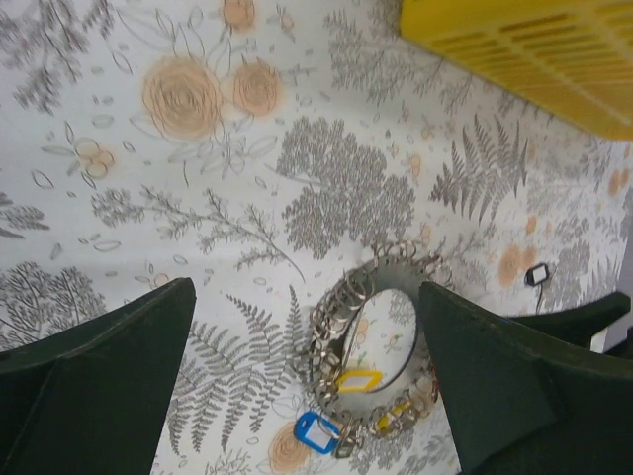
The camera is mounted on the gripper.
The location of the basket located at <561, 53>: how do I move the blue tag located at <309, 432> there, using the camera's left/right, up/down and forward/back? I need it in metres. Positive means right and up and forward. Return JSON. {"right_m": 0.153, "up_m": 0.252, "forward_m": -0.047}
To bring the yellow tag located at <359, 380> to the basket located at <561, 53>, should the robot move it toward the left or the right side of the image? Return JSON. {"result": "right"}
In this photo, which way must the basket located at <561, 53> travel vertically to reach the yellow tag located at <359, 380>: up or down? Return JSON. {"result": "down"}
